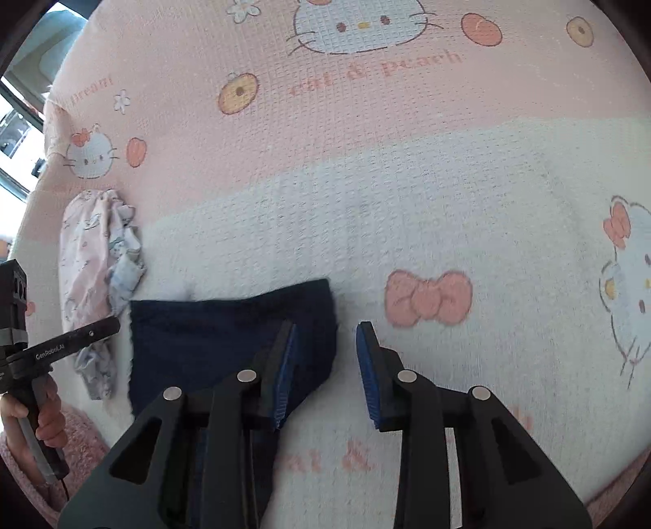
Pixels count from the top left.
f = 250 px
checking depth order, point <384, 210> or point <522, 280> nearer the camera? Reply in plain English.

Of the two, point <384, 210> and point <522, 280>, the one nearest the camera is point <522, 280>.

how far away is point <432, 178> from the camera in this shot
Reply in plain English.

In camera coordinates, point <432, 178> has a depth of 17.1 cm.

Estimate how far from the lens point <137, 319> is. Reply in plain English.

Point <137, 319> appears at a camera distance of 20.6 cm.

